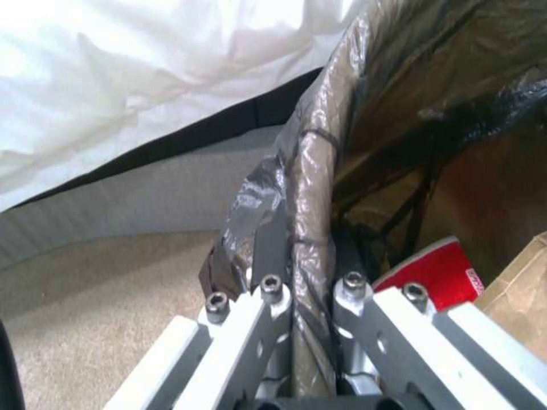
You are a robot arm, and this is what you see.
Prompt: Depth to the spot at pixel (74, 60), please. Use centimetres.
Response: 31.7

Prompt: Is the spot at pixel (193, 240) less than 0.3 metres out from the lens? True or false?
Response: False

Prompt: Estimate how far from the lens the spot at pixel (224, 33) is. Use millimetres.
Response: 336

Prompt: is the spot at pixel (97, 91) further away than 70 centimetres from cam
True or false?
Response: False

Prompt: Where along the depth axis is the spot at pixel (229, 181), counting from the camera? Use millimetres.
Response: 550

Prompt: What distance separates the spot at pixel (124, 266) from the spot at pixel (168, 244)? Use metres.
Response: 0.105

